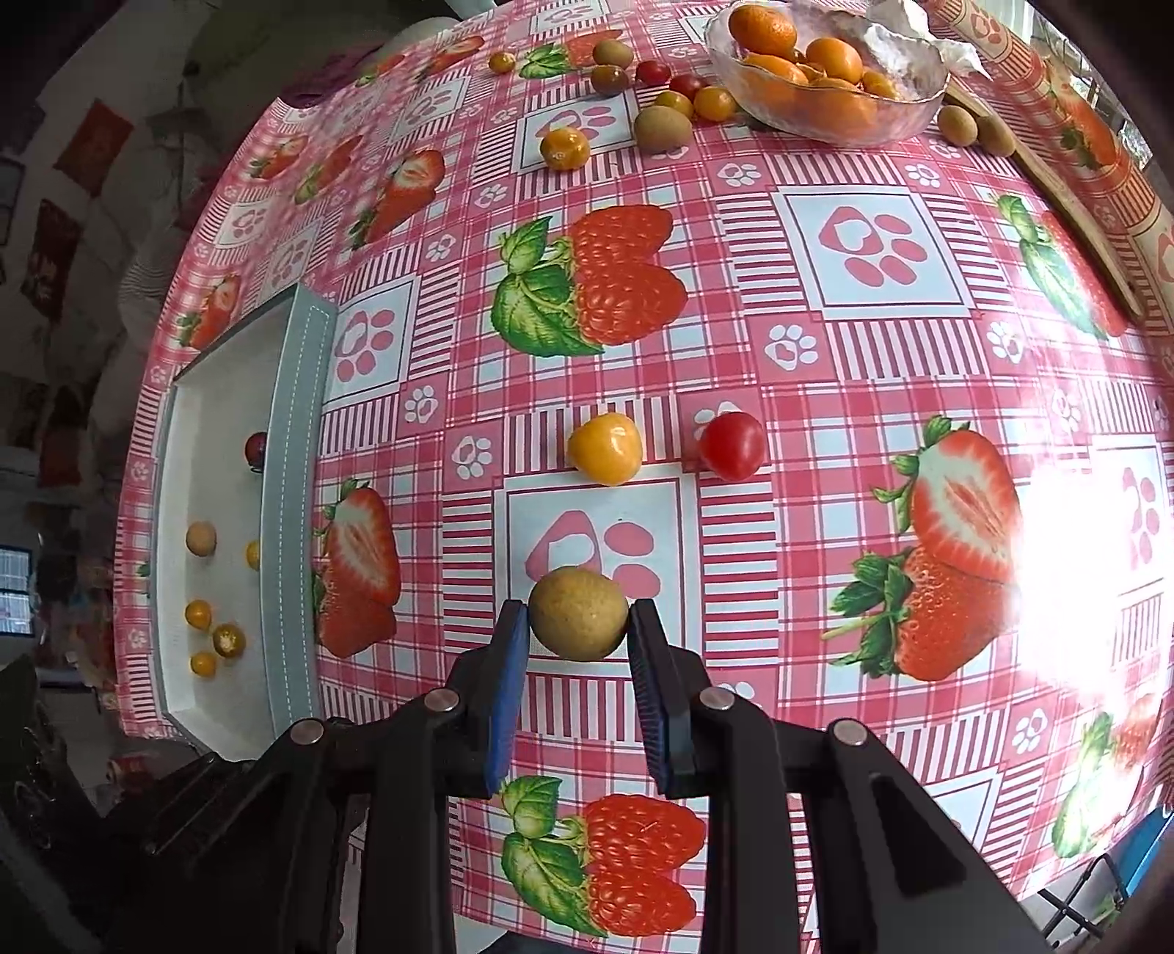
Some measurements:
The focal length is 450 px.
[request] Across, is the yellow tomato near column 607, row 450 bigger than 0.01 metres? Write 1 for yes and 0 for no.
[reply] 1
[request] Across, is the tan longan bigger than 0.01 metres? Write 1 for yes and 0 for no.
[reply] 1
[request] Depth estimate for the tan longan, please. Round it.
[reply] Approximately 0.11 metres.
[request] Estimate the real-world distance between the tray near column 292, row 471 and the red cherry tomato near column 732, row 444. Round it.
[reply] Approximately 0.21 metres.
